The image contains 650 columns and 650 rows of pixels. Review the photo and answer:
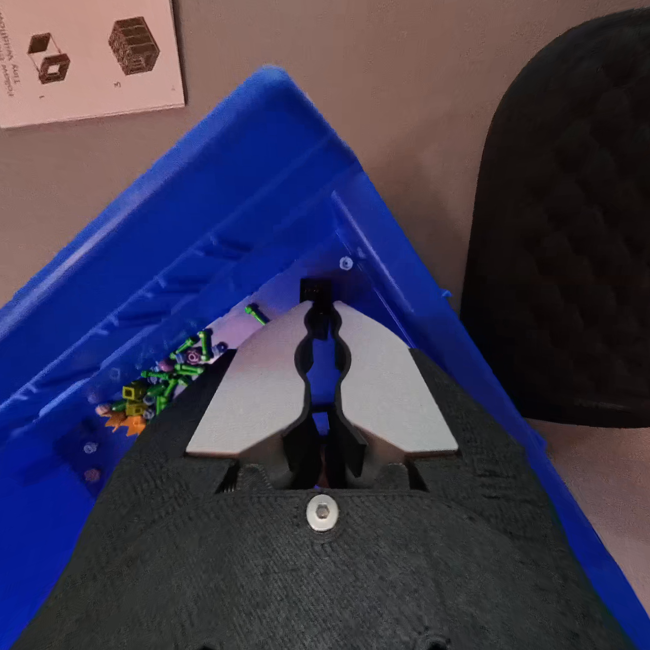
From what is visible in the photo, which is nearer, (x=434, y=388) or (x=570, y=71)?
(x=434, y=388)

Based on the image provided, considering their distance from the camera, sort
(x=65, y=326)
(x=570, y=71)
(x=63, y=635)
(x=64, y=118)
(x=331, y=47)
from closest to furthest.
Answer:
(x=63, y=635) → (x=65, y=326) → (x=570, y=71) → (x=331, y=47) → (x=64, y=118)

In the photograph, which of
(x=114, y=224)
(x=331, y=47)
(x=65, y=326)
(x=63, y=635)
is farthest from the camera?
(x=331, y=47)

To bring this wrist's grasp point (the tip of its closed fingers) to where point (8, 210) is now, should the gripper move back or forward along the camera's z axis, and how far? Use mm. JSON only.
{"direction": "forward", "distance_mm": 32}

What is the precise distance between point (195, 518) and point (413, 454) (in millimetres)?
46

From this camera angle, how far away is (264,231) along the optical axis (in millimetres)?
103

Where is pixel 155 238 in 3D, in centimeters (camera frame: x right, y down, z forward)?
(-4.5, -2.3, 7.2)

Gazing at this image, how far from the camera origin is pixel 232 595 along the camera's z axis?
0.132 ft

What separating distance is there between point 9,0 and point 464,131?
0.837 ft

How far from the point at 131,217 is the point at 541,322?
170mm

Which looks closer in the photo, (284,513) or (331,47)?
(284,513)

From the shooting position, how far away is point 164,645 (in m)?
0.04

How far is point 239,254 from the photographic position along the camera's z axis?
108mm

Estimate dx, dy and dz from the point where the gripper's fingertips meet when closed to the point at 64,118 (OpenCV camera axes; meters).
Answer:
(-0.152, -0.111, 0.016)

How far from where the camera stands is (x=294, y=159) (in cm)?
7.6

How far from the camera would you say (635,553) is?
0.17 meters

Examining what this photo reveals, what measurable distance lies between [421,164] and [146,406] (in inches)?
8.71

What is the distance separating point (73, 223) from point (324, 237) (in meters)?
0.16

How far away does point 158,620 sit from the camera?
38 millimetres

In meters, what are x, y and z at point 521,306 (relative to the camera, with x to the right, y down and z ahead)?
(0.098, -0.009, 0.136)

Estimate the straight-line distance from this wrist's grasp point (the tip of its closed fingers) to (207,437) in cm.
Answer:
9.0

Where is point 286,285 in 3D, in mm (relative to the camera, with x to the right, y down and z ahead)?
(-23, -23, 161)

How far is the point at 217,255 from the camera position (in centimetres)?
9.7

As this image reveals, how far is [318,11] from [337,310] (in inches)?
5.96

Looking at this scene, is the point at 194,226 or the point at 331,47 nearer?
the point at 194,226

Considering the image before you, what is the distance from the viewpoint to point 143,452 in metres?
0.06

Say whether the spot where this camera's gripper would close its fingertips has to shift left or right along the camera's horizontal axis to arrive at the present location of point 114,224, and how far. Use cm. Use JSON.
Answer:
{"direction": "left", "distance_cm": 4.7}
